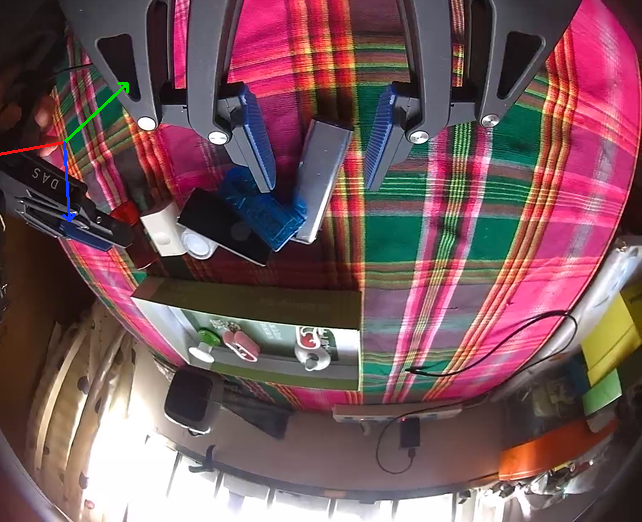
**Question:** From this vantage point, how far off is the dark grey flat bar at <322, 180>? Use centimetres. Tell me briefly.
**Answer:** Somewhere near 12.7 cm.

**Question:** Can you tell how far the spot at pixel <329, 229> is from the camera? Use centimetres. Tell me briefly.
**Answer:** Somewhere near 16.0 cm.

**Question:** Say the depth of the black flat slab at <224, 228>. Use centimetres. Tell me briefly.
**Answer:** It's about 14.4 cm away.

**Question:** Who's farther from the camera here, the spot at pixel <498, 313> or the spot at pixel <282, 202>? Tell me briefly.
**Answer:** Farther: the spot at pixel <498, 313>

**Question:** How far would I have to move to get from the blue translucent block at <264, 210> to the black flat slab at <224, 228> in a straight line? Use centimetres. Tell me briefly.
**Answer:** Approximately 3.1 cm.

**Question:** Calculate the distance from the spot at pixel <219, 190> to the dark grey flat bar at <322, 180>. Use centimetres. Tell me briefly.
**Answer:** It's about 6.5 cm.

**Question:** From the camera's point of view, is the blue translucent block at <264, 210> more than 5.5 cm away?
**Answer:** yes

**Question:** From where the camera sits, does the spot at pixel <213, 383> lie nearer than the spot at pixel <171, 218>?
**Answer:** no

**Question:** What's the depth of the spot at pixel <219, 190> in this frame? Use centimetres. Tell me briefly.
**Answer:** The spot at pixel <219, 190> sits about 14.2 cm away.

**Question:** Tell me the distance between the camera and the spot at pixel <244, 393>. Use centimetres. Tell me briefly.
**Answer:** It's roughly 47.5 cm from the lens.

